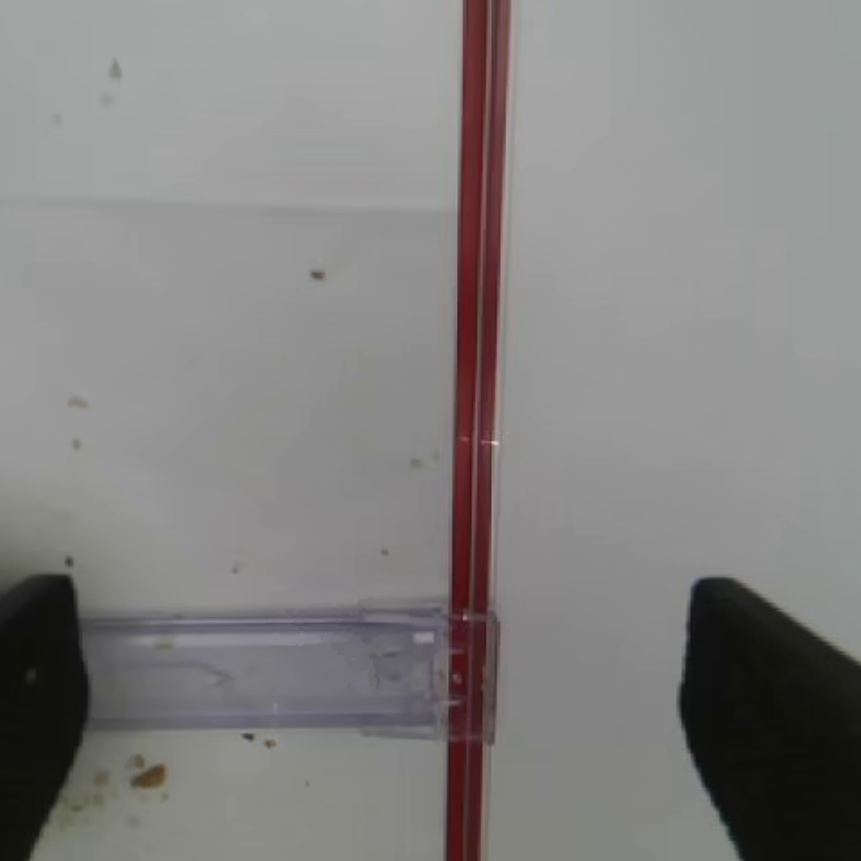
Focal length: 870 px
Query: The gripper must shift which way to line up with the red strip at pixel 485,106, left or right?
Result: right
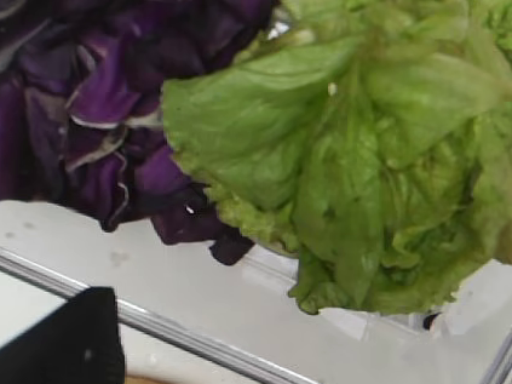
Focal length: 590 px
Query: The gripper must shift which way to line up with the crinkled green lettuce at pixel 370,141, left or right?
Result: right
